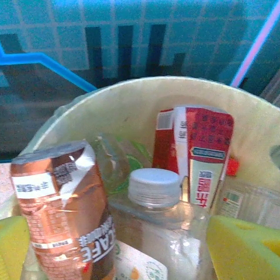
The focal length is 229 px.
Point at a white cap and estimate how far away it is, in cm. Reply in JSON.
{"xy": [155, 183], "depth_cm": 16.4}
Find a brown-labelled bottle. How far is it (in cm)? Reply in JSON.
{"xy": [66, 216], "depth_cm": 13.9}
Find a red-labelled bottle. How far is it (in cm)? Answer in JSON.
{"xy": [201, 157], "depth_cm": 20.0}
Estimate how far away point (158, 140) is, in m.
0.237
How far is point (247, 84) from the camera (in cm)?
39.1
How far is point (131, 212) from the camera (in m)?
0.162
